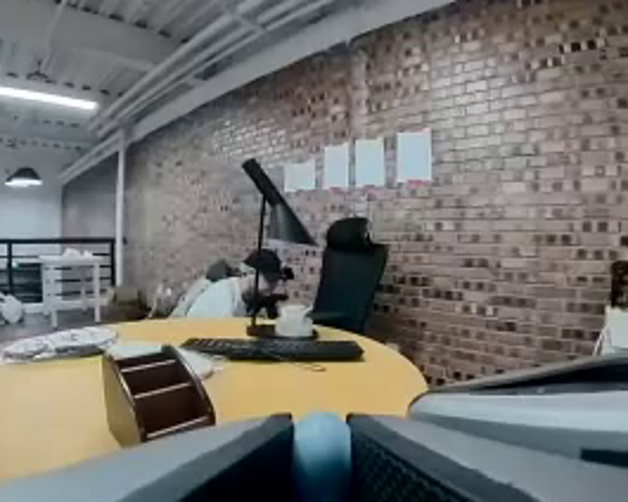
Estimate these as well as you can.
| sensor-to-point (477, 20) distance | 1.69 metres |
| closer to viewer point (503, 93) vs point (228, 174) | point (503, 93) |
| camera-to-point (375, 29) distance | 2.14 metres |
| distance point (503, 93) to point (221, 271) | 2.51 metres |
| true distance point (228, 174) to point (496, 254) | 2.41 metres |
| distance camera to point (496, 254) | 1.69 metres |
